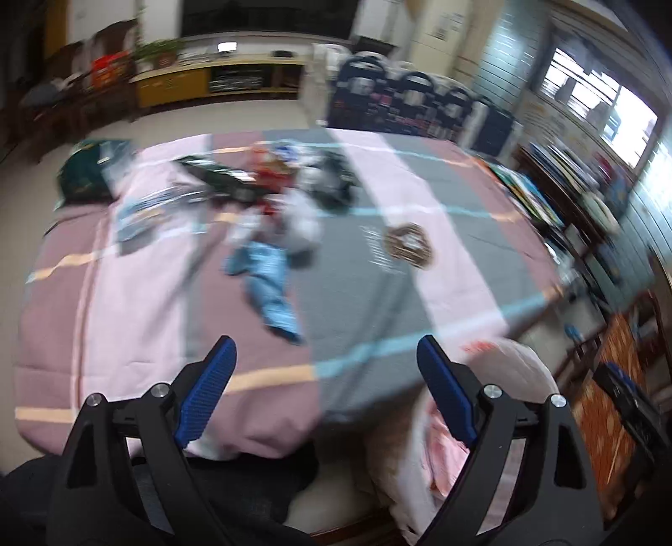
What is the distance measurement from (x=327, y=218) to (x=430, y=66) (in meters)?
2.688

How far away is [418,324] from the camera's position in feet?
0.906

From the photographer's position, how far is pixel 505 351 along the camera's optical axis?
0.263 m

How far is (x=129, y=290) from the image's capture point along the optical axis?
0.758ft

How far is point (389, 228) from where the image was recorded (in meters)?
0.365

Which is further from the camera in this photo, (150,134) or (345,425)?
(150,134)

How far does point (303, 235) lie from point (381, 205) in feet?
0.577

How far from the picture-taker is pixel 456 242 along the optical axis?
1.233 feet

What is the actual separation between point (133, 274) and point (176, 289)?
0.068 m

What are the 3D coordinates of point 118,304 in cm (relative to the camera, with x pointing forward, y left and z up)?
(21.7, 23.0, -3.8)

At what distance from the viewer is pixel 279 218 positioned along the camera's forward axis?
268 mm

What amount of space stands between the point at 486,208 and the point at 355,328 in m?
0.435

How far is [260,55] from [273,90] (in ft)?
1.392

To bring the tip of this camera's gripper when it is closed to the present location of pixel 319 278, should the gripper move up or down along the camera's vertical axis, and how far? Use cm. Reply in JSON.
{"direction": "up", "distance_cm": 2.6}

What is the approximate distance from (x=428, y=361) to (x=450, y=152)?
0.712 metres

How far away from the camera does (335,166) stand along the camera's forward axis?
0.331 metres

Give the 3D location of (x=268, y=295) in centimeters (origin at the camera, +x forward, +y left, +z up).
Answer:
(24.3, 5.5, -2.4)

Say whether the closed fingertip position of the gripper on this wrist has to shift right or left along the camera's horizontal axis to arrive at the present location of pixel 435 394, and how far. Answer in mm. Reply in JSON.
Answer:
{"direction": "right", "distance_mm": 45}

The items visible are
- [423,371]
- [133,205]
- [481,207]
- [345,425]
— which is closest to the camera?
[423,371]

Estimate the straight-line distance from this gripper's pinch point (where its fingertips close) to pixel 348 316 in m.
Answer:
0.140

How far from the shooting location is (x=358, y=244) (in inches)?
13.13

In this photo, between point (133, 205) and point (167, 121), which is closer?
point (133, 205)

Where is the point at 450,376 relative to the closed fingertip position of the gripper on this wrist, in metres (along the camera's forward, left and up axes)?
(-0.049, -0.046, -0.005)

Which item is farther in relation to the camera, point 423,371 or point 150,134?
point 150,134

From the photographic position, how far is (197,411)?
0.230 feet

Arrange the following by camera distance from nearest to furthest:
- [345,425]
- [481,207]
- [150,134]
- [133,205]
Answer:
[345,425]
[133,205]
[481,207]
[150,134]

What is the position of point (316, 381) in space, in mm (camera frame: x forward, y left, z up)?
(220, 8, -101)
